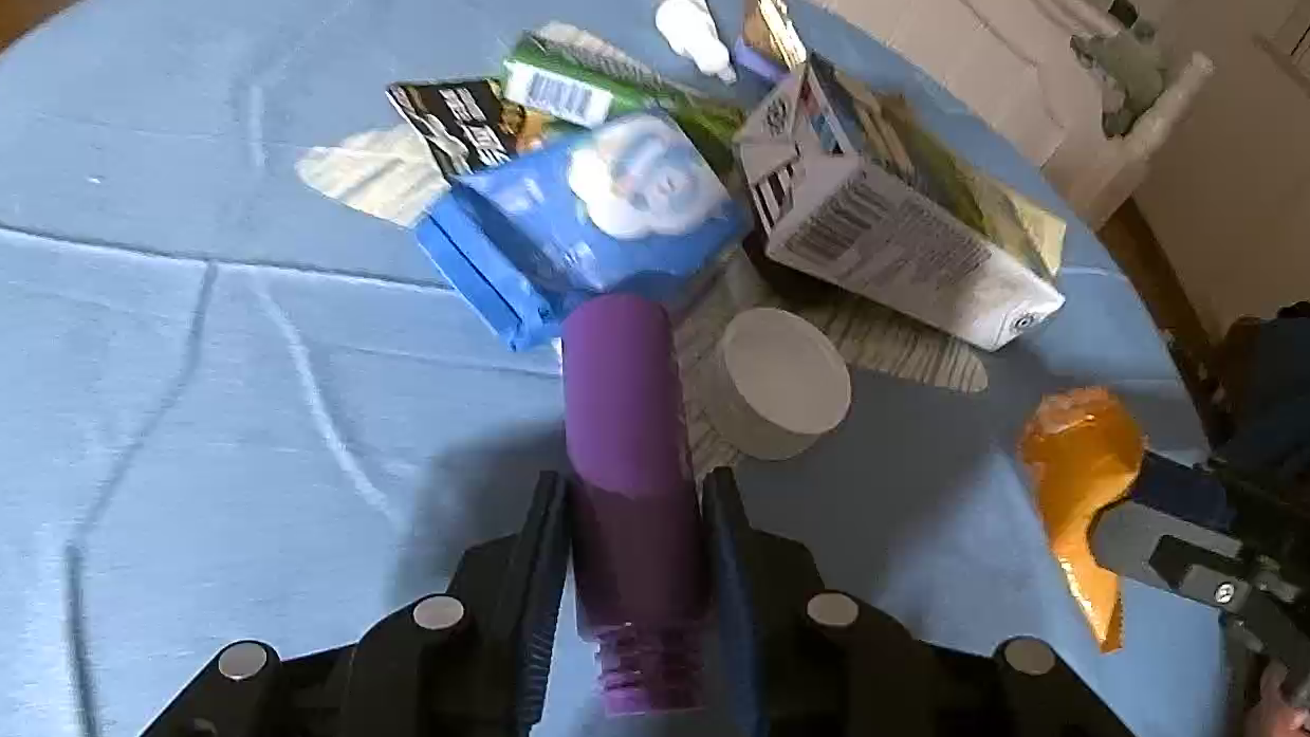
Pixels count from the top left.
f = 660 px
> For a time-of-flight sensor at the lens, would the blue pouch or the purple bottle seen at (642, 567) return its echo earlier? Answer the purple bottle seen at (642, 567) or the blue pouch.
The purple bottle
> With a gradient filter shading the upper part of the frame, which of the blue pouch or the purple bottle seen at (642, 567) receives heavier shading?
The blue pouch
